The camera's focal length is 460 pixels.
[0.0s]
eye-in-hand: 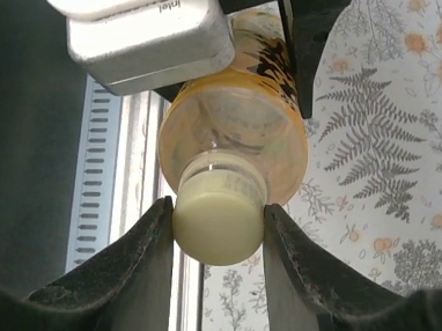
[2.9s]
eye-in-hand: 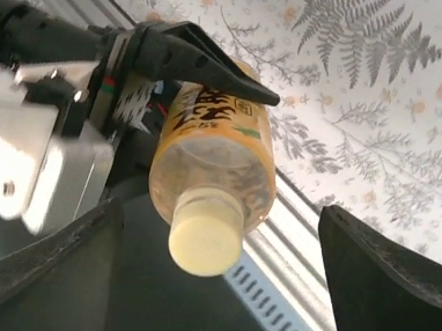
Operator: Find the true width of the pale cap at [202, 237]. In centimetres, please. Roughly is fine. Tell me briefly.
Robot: I'd put it at 3 cm.
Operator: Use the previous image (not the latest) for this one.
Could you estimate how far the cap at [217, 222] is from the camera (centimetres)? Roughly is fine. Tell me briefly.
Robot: Roughly 14 cm.
